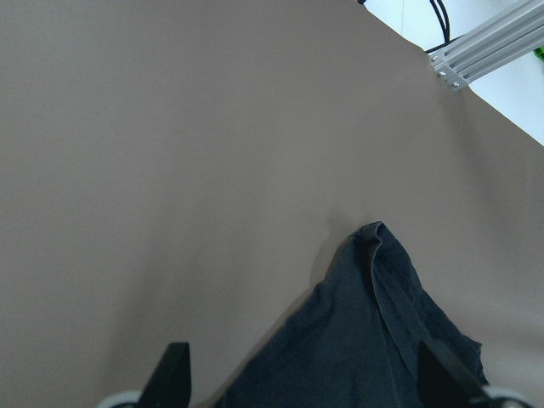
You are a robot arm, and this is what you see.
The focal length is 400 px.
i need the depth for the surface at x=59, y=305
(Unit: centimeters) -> 24.5
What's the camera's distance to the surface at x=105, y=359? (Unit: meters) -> 0.250
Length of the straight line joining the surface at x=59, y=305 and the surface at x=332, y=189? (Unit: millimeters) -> 270
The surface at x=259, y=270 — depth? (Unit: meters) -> 0.333
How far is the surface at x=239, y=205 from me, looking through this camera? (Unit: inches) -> 13.5
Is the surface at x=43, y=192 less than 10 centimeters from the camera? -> No
